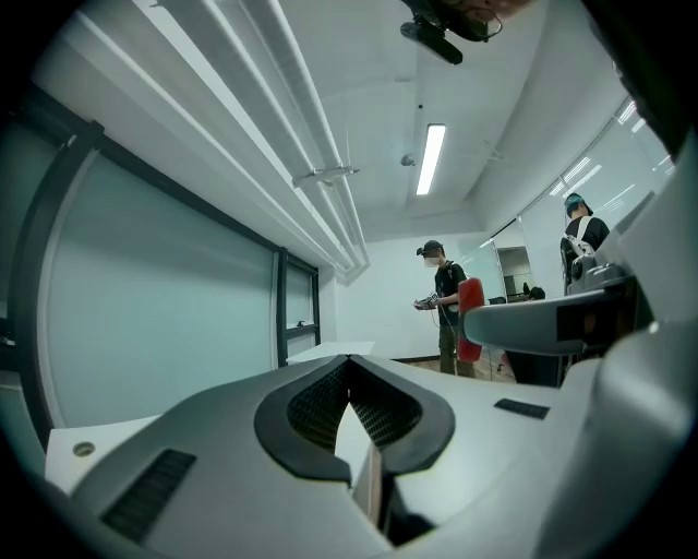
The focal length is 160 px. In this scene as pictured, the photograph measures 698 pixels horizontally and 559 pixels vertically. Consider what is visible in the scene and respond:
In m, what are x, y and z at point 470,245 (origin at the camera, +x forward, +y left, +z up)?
(3.015, -2.601, 0.702)

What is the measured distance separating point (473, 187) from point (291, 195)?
3.874 m

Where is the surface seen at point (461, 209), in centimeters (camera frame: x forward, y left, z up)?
(318.2, -259.3, 157.8)

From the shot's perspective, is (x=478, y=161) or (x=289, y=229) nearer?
(x=289, y=229)

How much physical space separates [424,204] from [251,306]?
12.570 feet

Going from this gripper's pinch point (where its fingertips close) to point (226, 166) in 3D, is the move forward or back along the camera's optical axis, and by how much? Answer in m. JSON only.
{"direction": "forward", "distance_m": 0.535}

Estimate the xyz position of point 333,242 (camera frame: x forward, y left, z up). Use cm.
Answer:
(216.4, 20.3, 46.9)

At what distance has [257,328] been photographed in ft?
4.197

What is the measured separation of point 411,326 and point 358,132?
3329 millimetres

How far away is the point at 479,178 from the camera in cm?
262.9

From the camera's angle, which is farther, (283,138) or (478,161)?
(478,161)

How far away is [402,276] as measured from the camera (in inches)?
126.97

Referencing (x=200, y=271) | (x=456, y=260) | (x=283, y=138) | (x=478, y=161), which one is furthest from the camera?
(x=456, y=260)

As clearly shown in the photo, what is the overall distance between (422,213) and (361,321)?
270.7 cm

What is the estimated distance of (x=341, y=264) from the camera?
3072mm

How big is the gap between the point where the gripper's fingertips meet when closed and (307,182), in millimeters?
1173

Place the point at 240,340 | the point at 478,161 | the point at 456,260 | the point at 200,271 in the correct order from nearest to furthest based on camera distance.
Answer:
the point at 200,271 < the point at 240,340 < the point at 478,161 < the point at 456,260

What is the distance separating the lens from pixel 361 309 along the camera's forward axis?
3.301m

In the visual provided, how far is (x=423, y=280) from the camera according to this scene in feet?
10.249

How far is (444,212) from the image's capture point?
325.7 centimetres

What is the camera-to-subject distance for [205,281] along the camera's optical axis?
0.842m

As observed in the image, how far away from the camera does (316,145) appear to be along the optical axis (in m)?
0.758

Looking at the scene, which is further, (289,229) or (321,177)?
(289,229)

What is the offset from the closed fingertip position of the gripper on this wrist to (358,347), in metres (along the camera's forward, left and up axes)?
(1.416, -0.088, -0.623)

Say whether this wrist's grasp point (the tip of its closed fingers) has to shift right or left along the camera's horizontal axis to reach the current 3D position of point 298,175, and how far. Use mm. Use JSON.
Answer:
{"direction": "left", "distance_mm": 337}

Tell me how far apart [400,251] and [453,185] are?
1.792 metres

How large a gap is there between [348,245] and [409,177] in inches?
70.43
